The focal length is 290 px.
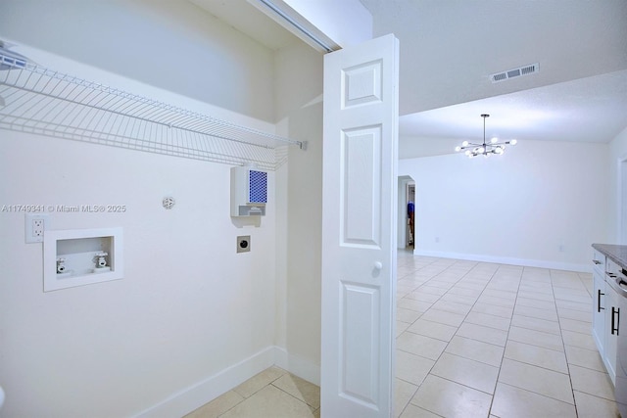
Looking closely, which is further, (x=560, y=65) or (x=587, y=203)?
(x=587, y=203)

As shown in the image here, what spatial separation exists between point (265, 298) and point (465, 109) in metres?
4.17

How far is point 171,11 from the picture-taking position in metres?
1.82

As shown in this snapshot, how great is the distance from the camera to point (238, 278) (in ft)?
7.27

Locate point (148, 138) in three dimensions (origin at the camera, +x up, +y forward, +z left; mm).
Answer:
(409, 1697, 956)

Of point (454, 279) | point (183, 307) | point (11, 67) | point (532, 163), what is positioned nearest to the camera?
point (11, 67)

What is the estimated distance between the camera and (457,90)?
2.95 meters

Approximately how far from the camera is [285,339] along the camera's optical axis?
2418 millimetres

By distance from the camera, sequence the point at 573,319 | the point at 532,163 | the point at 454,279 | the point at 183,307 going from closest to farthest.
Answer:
the point at 183,307 → the point at 573,319 → the point at 454,279 → the point at 532,163

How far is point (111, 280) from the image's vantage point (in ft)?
5.09

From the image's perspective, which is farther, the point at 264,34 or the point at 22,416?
the point at 264,34

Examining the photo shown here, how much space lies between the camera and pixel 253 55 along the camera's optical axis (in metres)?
2.31

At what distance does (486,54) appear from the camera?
2.31 m

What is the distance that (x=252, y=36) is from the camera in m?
2.27

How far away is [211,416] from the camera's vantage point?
1.85 m

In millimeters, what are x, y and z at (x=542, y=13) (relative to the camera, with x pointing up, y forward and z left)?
(1240, 1854, -1448)

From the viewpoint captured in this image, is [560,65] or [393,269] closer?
[393,269]

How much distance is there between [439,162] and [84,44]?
25.9 ft

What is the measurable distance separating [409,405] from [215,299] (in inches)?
60.0

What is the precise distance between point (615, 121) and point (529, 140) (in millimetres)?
2081

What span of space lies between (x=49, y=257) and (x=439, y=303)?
419 centimetres

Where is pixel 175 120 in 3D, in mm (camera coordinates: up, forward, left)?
(550, 1828, 859)

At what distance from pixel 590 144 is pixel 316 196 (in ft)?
22.1
